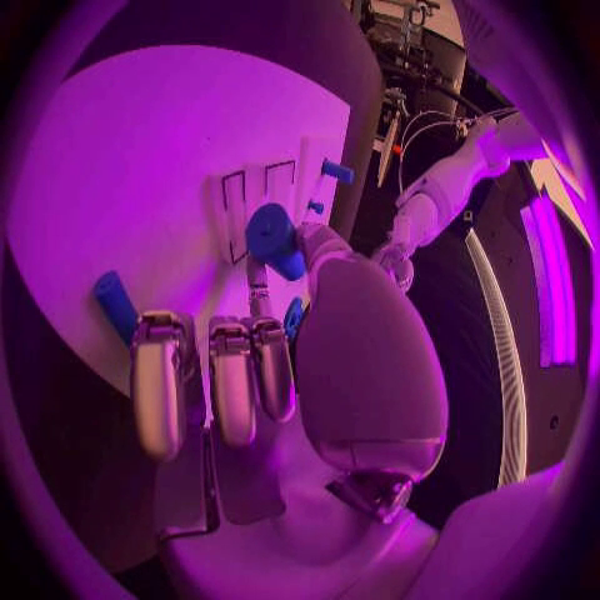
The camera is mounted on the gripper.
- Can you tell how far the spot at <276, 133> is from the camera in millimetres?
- 117 mm
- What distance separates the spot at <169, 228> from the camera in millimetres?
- 79 mm
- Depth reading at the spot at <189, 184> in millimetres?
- 79 mm
